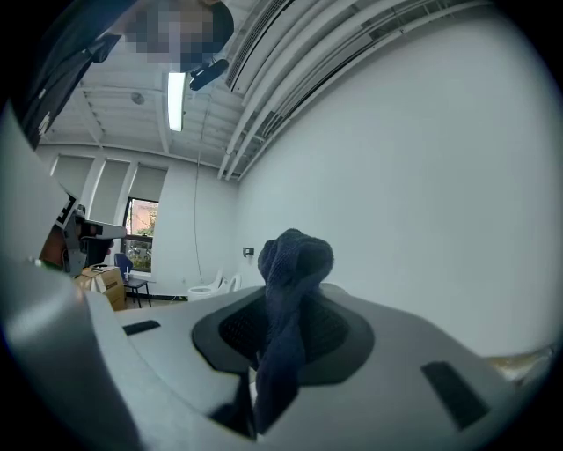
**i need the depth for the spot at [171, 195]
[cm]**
202.8

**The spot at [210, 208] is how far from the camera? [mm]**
2445

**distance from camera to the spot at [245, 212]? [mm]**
2084

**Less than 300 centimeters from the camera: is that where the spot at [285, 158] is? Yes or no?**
yes

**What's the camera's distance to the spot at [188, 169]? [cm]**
226.4

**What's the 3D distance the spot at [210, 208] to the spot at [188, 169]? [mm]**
956

